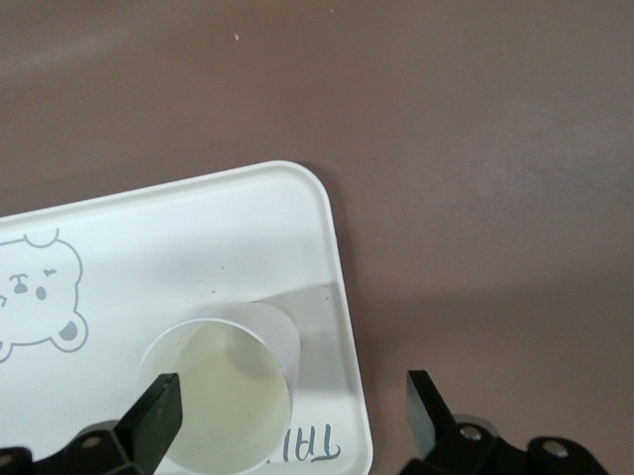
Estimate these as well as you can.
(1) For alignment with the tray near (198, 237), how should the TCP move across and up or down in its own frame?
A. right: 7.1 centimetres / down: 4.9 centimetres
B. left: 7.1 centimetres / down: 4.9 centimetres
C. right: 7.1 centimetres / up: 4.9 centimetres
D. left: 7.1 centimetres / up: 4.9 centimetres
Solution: D
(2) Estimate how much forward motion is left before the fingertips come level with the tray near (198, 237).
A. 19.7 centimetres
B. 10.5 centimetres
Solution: B
